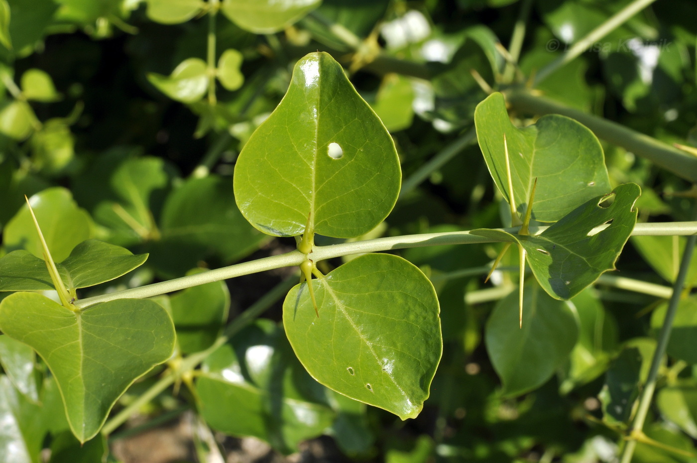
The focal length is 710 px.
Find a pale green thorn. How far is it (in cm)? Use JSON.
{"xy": [52, 266], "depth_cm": 12.9}
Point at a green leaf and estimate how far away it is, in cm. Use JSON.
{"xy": [318, 159], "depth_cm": 14.2}
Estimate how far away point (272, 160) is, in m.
0.139
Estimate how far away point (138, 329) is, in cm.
13.6
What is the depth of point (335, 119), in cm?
13.8
